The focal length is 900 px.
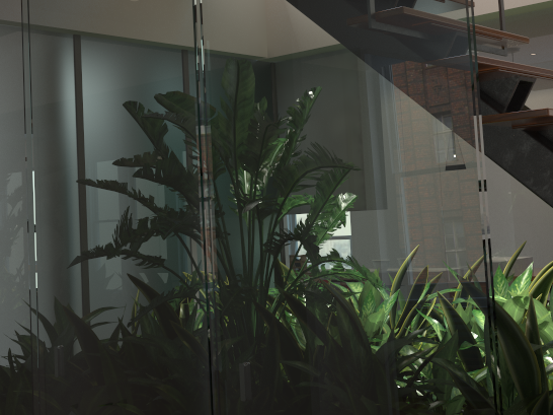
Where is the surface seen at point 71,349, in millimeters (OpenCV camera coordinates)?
(-697, 479, 3119)

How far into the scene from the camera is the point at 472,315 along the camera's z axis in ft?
6.84

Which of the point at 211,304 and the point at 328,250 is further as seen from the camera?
the point at 211,304

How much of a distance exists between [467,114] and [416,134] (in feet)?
0.48

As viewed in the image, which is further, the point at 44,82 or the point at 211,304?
the point at 44,82

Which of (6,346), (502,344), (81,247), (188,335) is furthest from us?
(6,346)

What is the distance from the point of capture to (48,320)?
3207 millimetres

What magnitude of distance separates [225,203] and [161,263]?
34 cm

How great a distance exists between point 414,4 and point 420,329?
0.79m

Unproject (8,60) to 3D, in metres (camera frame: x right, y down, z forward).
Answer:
(-1.02, -0.56, 3.41)

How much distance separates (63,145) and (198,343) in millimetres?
906

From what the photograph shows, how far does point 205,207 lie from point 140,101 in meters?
0.44

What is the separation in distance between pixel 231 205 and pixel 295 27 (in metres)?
0.54

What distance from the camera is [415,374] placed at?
2197 millimetres

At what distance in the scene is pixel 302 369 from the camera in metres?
2.43

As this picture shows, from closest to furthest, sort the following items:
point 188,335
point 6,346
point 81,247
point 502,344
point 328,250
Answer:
point 328,250 → point 502,344 → point 188,335 → point 81,247 → point 6,346

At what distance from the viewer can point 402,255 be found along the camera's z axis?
2208 millimetres

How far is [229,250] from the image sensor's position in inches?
102

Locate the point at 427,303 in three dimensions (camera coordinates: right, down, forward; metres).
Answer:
(0.36, 0.23, 2.17)

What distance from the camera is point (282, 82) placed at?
2.45 m

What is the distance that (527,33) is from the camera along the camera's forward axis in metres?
4.59

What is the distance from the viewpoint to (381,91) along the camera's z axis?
2.23m
